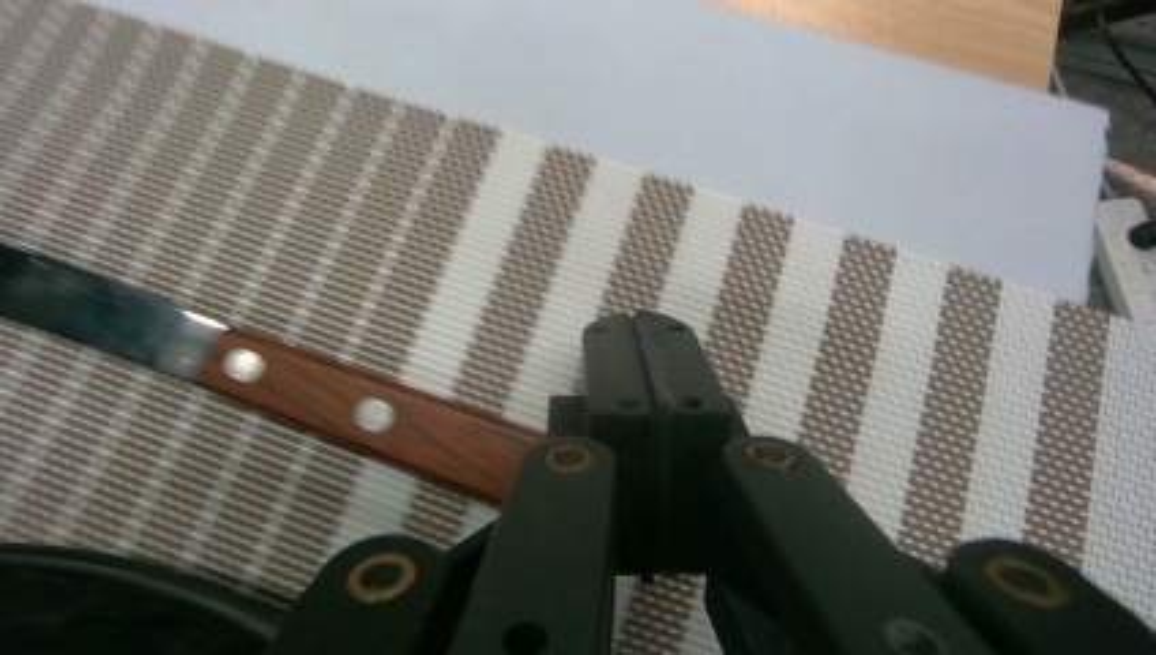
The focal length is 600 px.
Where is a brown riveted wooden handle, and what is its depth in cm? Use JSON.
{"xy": [342, 402], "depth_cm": 10.8}
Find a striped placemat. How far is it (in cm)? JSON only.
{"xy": [819, 315], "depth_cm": 12.3}
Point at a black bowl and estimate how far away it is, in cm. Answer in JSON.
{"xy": [107, 601], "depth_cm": 8.8}
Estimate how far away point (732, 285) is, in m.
0.125
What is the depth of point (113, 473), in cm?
11.5
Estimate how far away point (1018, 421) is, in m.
0.117
